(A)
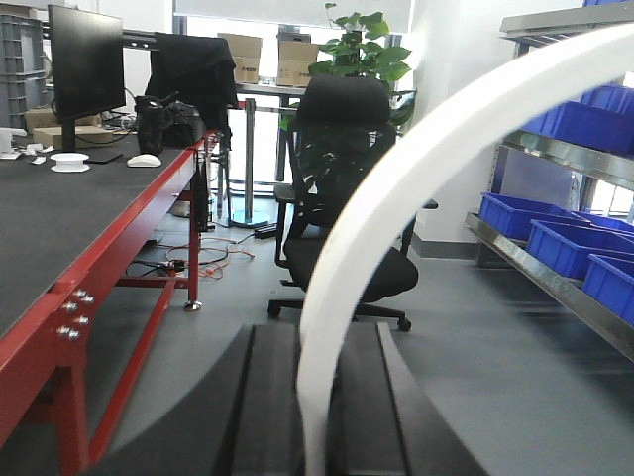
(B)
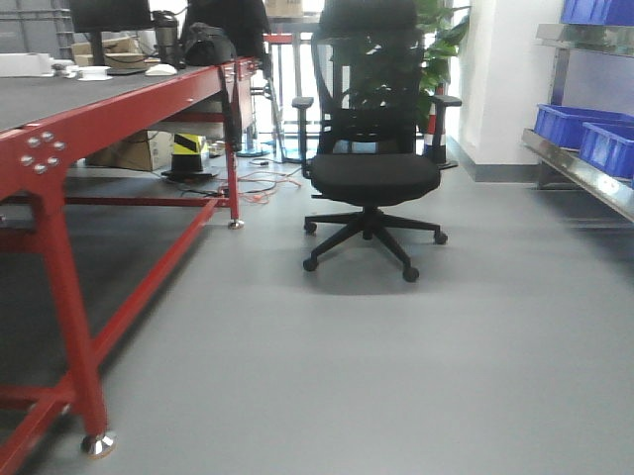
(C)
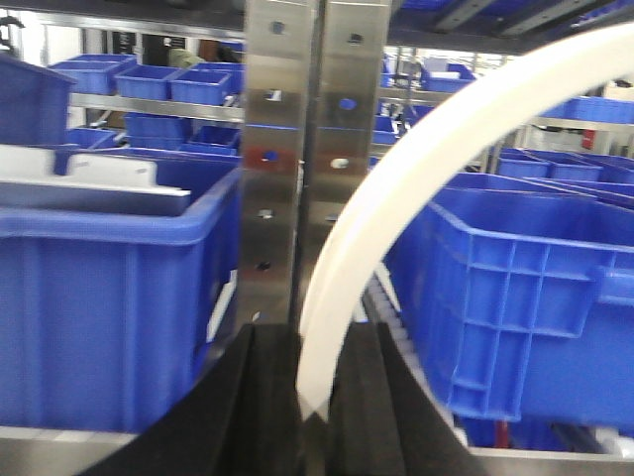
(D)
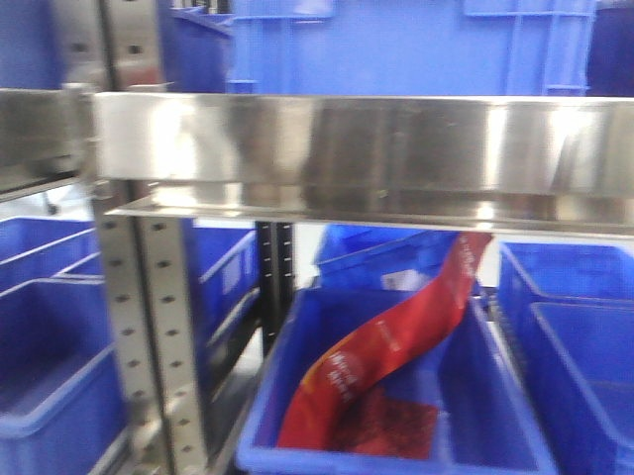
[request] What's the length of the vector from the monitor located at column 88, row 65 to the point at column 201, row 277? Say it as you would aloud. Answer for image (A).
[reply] One hundred twenty-eight centimetres
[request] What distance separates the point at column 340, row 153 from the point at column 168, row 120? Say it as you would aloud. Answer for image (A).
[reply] Seventy-two centimetres
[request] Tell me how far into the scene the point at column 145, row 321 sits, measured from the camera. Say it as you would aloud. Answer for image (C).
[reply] Thirty-six centimetres
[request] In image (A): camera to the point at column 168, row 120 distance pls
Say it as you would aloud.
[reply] One hundred eighty-seven centimetres
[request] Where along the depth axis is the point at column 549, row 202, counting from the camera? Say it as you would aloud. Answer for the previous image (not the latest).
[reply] Seventy-nine centimetres
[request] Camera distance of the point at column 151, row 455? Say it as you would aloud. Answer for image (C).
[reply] Seven centimetres
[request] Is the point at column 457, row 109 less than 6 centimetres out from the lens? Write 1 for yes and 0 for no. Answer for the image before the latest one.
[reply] 0
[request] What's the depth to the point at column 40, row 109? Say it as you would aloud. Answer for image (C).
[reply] Eighty-five centimetres
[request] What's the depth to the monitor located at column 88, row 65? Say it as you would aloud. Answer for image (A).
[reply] One hundred fifty-two centimetres
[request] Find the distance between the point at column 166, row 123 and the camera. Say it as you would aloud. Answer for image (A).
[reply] One hundred eighty-six centimetres
